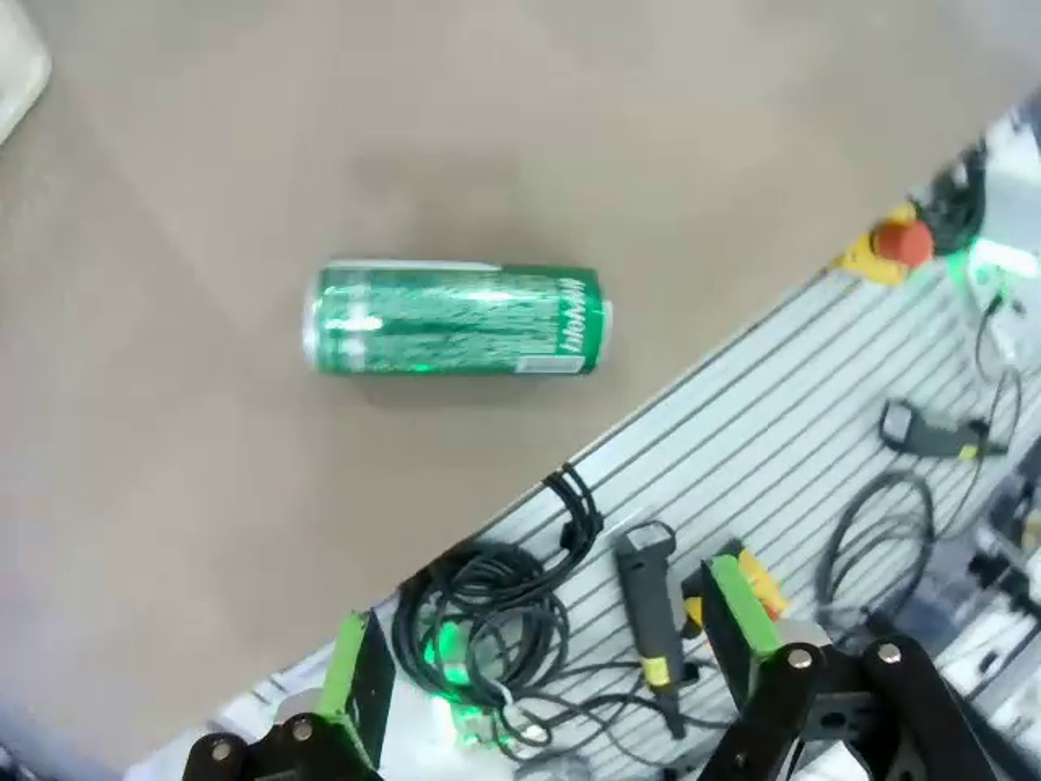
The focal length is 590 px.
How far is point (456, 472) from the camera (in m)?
0.310
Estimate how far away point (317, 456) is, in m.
0.289
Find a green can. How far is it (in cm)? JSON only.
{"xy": [378, 316], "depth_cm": 23.1}
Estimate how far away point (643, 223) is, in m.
0.291
